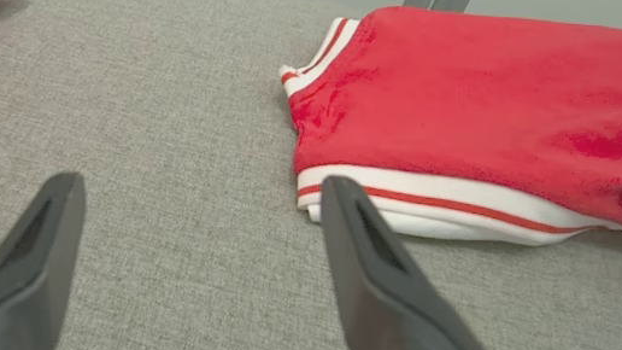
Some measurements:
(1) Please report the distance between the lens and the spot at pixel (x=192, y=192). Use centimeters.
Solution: 23.9 centimeters.
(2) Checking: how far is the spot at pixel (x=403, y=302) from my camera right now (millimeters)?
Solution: 80 millimeters.
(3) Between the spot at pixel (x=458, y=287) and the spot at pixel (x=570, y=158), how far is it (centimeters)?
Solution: 7.9 centimeters.
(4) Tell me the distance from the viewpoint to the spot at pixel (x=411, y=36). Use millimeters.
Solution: 331 millimeters.
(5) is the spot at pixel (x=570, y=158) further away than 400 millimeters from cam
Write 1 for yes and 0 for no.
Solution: 0
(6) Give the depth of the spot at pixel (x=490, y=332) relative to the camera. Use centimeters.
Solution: 23.3 centimeters.
